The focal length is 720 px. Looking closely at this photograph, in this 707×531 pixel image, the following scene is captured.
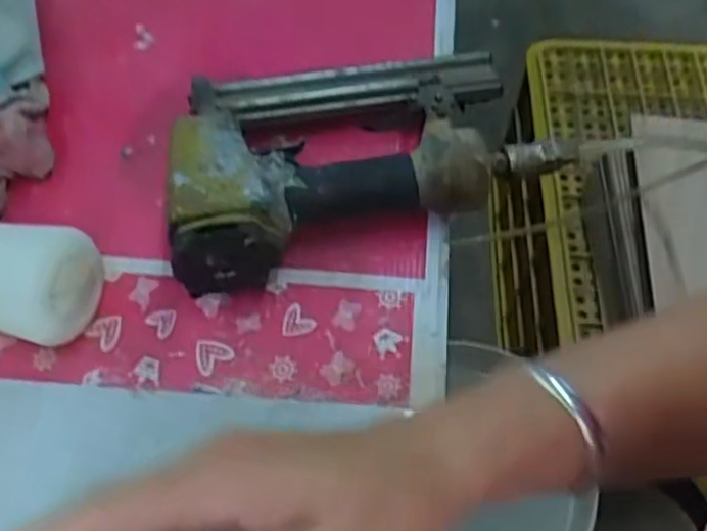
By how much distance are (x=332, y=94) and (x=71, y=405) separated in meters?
0.246

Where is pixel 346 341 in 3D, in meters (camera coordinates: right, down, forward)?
(-0.004, 0.044, 0.411)

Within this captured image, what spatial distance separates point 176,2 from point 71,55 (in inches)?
3.57

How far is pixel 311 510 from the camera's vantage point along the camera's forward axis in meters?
0.221

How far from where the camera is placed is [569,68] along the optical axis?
102.3 centimetres

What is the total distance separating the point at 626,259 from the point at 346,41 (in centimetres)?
40.3

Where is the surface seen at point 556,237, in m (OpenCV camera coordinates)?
(0.235, -0.033, 0.829)

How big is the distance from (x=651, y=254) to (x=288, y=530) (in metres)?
0.691

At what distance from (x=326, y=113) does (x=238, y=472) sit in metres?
0.296

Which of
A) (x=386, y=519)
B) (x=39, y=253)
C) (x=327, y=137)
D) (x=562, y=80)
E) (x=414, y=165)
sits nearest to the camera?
(x=386, y=519)

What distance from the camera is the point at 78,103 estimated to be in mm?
518

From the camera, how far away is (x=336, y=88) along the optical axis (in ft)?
1.530

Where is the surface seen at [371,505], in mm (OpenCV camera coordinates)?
(6, 76, 227)

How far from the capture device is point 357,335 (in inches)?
16.32

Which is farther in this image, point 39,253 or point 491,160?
point 491,160

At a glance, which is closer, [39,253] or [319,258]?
[39,253]

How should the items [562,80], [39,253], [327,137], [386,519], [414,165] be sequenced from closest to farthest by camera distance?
[386,519], [39,253], [414,165], [327,137], [562,80]

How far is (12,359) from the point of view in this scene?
41.1cm

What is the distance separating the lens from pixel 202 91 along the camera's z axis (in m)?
0.472

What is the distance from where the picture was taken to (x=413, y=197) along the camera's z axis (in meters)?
0.432

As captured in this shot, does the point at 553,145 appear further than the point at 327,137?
No

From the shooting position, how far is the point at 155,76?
536 millimetres

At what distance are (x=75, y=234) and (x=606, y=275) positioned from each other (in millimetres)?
636
